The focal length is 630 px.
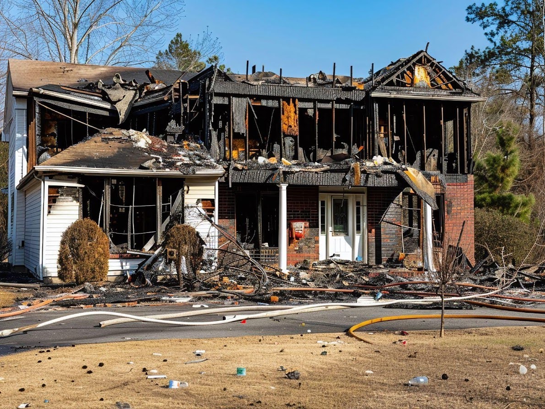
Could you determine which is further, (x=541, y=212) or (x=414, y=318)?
(x=541, y=212)

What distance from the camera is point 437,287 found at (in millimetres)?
13750

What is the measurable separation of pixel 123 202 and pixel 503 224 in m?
14.2

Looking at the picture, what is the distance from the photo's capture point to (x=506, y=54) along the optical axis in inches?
1537

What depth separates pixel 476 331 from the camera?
30.0 ft

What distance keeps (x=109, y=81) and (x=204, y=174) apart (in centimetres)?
904

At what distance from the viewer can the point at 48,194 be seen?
17002 millimetres

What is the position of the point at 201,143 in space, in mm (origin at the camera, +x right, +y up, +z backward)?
(-2310, 1975, -20526)

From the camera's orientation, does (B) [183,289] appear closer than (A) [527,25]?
Yes

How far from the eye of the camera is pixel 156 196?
18.1 meters

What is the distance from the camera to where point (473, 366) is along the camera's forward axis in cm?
659

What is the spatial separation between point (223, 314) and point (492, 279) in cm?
905

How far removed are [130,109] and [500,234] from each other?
570 inches

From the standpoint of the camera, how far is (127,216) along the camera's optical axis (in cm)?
1890

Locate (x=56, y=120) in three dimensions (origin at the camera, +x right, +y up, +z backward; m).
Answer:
(-7.56, 2.95, -22.06)

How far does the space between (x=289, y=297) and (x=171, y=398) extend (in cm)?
827

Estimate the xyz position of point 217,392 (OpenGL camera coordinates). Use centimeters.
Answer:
(-47, -160, -537)

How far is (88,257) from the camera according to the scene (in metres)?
15.8

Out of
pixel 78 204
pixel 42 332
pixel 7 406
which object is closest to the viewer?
pixel 7 406

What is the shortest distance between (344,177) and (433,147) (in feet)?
18.3

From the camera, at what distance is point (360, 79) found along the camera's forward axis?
79.7ft

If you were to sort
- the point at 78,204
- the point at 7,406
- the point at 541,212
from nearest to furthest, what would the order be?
the point at 7,406
the point at 78,204
the point at 541,212

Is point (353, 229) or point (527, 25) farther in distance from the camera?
point (527, 25)
